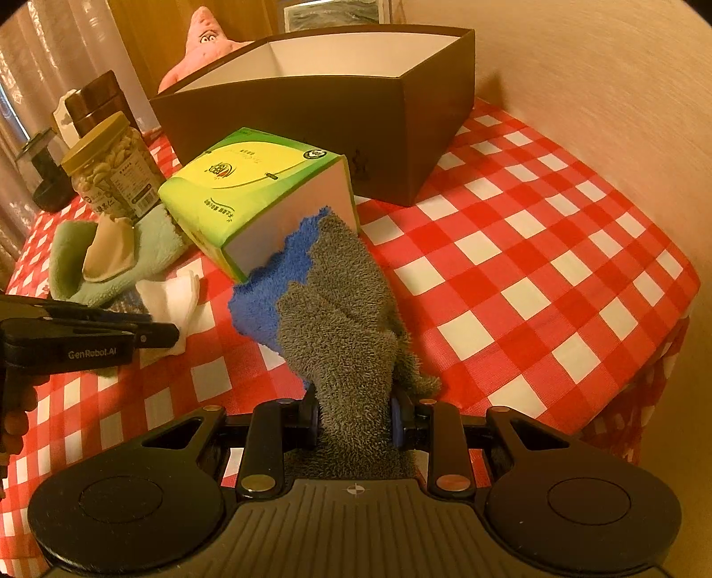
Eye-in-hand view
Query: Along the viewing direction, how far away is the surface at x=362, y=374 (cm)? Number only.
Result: 11.5
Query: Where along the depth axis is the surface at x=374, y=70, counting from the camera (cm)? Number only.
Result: 39.4
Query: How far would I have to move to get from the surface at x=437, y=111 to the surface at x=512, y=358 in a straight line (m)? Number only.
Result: 0.219
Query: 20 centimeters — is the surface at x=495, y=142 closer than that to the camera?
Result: no
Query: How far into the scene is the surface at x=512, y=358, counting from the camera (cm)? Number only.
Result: 19.0
